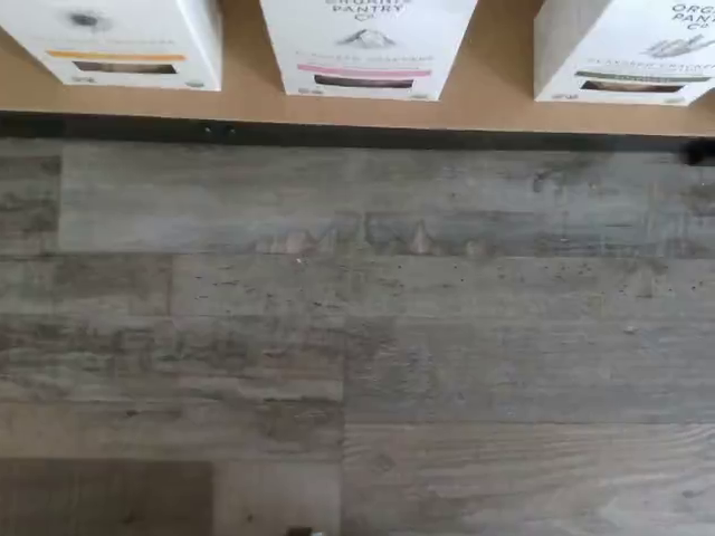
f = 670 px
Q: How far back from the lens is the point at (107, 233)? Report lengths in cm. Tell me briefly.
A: Somewhere near 58.2 centimetres.
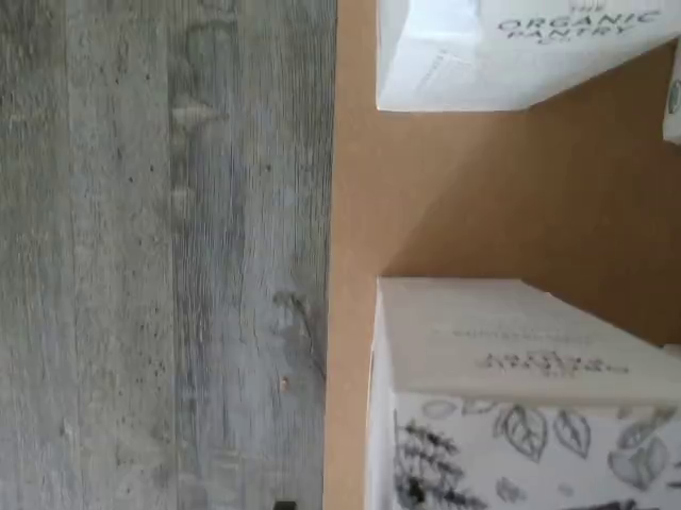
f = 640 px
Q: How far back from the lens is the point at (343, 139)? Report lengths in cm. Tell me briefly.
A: Somewhere near 29.0 centimetres.
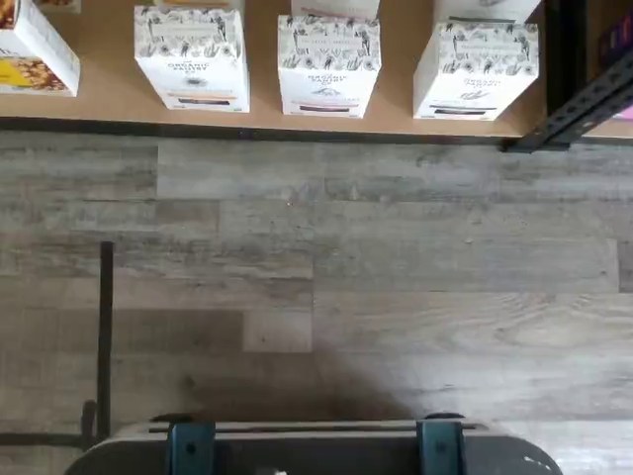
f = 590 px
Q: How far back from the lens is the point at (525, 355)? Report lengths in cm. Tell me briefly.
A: Somewhere near 93.4 centimetres.
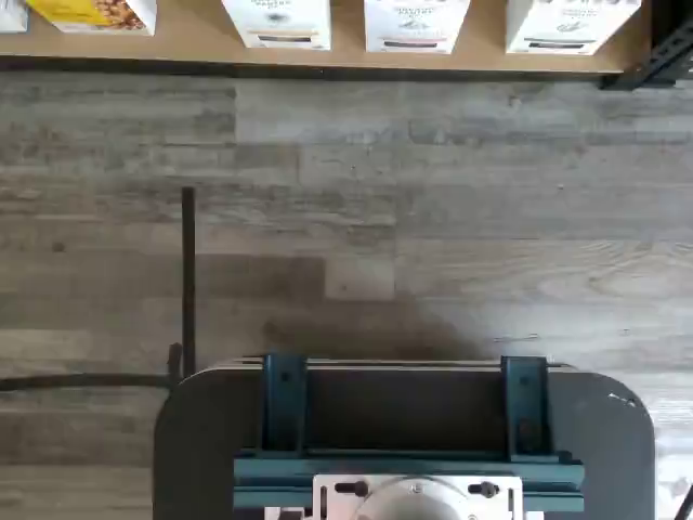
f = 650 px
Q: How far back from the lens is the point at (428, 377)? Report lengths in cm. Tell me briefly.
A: Somewhere near 64.4 centimetres.
